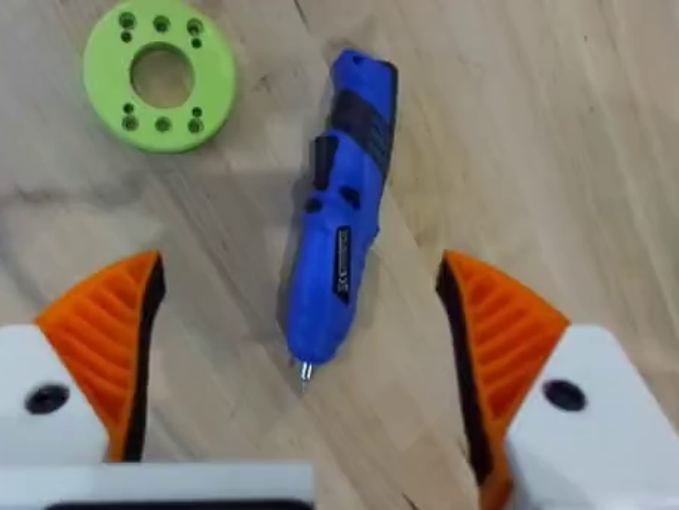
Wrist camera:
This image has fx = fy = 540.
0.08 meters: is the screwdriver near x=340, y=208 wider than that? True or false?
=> false
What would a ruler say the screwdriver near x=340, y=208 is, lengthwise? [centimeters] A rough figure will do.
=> 23 centimeters
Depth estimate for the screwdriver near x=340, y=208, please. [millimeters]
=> 340 millimeters
